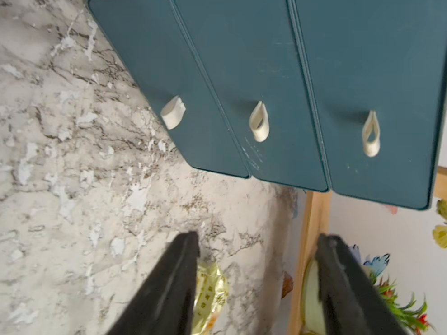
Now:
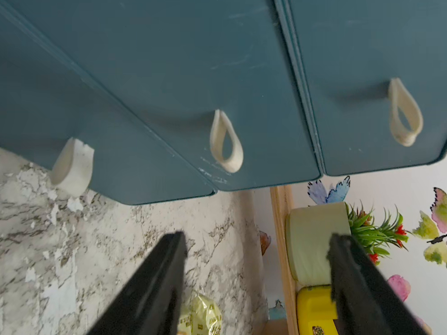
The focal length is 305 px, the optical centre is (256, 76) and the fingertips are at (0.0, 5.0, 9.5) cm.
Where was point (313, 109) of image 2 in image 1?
[319, 119]
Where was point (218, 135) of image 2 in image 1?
[256, 116]
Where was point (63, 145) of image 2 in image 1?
[171, 99]
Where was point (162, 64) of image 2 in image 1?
[235, 62]
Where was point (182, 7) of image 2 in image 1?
[252, 34]
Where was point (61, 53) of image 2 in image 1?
[190, 44]
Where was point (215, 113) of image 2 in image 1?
[258, 103]
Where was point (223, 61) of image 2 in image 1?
[267, 68]
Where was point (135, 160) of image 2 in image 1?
[205, 125]
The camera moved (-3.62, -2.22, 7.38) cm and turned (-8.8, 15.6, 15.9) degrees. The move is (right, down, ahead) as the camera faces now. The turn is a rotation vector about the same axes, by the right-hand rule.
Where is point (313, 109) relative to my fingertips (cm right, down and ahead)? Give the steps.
Match in image 1: (319, 119)
Lens distortion: small
With the camera's turn undone = (319, 119) rotated by (8.8, -15.6, -15.9) degrees = (238, 65)
Parallax in x = 238 - 313 = -75 px
Pixels from centre = 238 - 256 = -18 px
Depth = (focal length * move right - pixels from centre * move ahead) / parallax = (305 * (-3.62) - (-18) * 7.38) / (-75) = (-1104.1 - (-132.84)) / (-75) = -971.26 / (-75) = 13.0 cm
Right of the camera = (x - centre x) * depth / focal length = (313 - 256) * 13.0 / 305 = 2.4 cm
Down from the camera = (y - centre y) * depth / focal length = (109 - 76) * 13.0 / 305 = 1.4 cm
From the fingertips = (right, down, depth) - fingertips = (2.4, 1.4, 13.0) - (0.0, 5.0, 9.5) = (2.4, -3.6, 3.5) cm
If I closed now, would that point be between the fingertips? no
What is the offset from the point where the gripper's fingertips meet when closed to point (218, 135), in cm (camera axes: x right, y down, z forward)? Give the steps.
Match in image 1: (256, 116)
Lens distortion: small
With the camera's turn undone = (256, 116) rotated by (8.8, -15.6, -15.9) degrees = (177, 80)
Parallax in y = 80 - 135 = -55 px
Pixels from centre = 80 - 76 = 4 px
Depth = (focal length * move down - pixels from centre * move ahead) / parallax = (305 * (-2.22) - 4 * 7.38) / (-55) = (-677.1 - 29.52) / (-55) = -706.62 / (-55) = 12.8 cm
Right of the camera ≈ -1.6 cm
Down from the camera ≈ 2.3 cm
From the fingertips = (right, down, depth) - fingertips = (-1.6, 2.3, 12.8) - (0.0, 5.0, 9.5) = (-1.6, -2.7, 3.3) cm
If I closed now, would that point be between the fingertips? no
